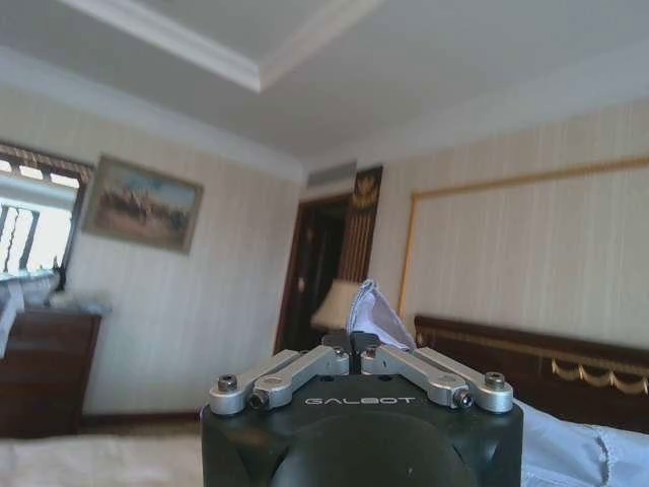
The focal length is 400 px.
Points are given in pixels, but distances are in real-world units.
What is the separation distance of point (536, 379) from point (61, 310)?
2.697 metres

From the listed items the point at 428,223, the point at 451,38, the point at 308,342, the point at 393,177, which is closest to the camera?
the point at 451,38

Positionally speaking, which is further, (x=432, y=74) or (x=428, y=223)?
(x=428, y=223)

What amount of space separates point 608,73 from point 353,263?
75.22 inches

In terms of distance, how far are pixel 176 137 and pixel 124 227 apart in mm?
874

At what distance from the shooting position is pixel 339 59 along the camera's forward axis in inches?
87.66

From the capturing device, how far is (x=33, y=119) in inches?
109.69

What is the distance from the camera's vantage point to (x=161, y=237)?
3274 mm

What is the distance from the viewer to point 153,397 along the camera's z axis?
3.234 m

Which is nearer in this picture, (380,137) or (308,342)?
(380,137)

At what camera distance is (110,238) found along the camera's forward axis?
120.28 inches

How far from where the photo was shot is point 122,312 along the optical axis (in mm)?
3108

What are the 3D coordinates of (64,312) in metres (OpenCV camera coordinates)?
(-1.631, 0.399, 2.468)

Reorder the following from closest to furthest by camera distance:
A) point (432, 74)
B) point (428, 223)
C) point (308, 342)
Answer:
point (432, 74) < point (428, 223) < point (308, 342)

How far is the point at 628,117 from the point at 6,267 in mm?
3675

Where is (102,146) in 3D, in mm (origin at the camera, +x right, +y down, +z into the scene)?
(-1709, -783, 3034)

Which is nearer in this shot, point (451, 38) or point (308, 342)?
point (451, 38)

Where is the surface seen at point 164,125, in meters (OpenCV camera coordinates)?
(-1.339, -1.025, 3.296)

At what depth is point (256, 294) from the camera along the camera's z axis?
148.41 inches

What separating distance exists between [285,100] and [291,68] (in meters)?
0.440

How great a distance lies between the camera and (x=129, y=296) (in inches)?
123.50

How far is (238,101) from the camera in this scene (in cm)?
293.7

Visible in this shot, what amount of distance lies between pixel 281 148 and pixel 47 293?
2.222 metres
